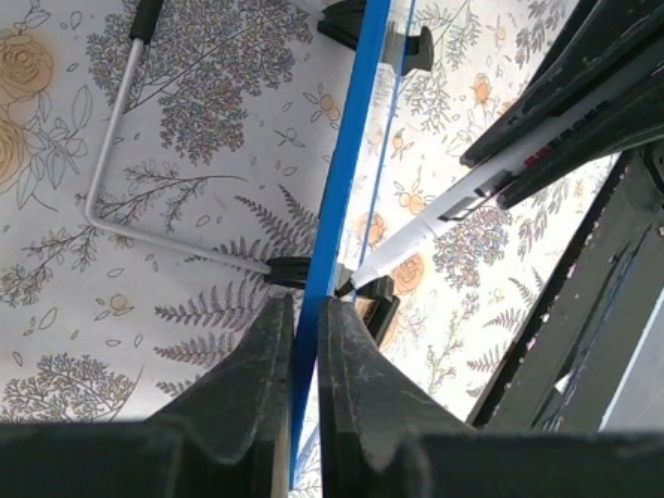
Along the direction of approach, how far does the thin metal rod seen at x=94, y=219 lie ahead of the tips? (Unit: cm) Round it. ~11 cm
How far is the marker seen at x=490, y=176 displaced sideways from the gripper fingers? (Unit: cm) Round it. right: 5 cm
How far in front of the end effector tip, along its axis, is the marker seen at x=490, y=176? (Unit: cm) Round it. ~5 cm
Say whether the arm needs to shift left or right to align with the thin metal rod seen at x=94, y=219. left
